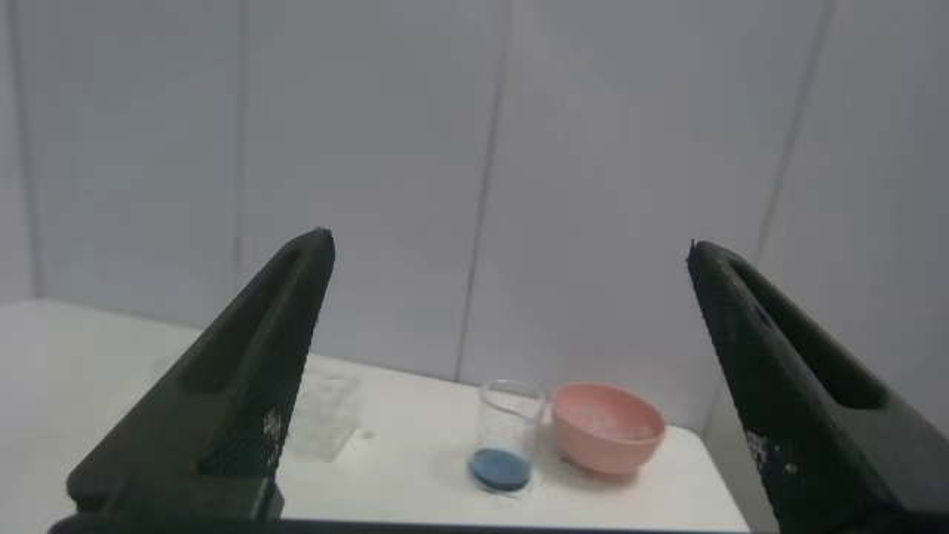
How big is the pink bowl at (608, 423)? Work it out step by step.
Real size ≈ 14.4 cm
Edge pixels: (555, 428), (665, 428)
Size in the image = 665 - 555 = 110 px
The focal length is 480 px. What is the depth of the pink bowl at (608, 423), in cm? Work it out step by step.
Depth = focal length · real size / size in the image = 480 · 14.4 / 110 = 62.8 cm
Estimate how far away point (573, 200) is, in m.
0.708
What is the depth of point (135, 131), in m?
0.789
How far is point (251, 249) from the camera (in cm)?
80.7
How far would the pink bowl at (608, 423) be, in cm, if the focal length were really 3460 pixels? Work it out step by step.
Depth = focal length · real size / size in the image = 3460 · 14.4 / 110 = 452.9 cm
